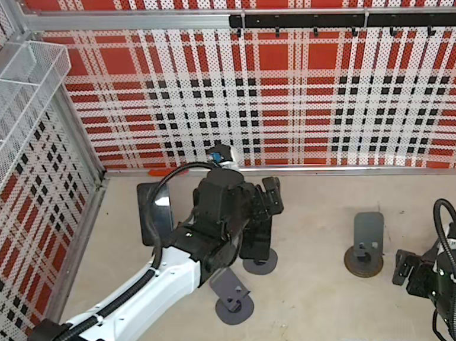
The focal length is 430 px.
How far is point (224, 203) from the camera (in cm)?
63.7
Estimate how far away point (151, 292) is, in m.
0.527
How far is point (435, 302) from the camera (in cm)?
70.2
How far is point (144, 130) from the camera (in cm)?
117.7
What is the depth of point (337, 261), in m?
1.040
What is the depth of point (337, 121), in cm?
117.7
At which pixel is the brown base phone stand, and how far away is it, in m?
(365, 258), 1.030 m
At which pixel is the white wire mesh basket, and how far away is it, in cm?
(35, 71), 91.2 cm
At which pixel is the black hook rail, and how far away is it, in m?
(315, 20), 0.897 m
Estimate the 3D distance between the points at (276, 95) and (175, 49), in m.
0.268
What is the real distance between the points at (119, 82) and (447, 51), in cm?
77.8
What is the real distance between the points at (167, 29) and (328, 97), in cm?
41.6
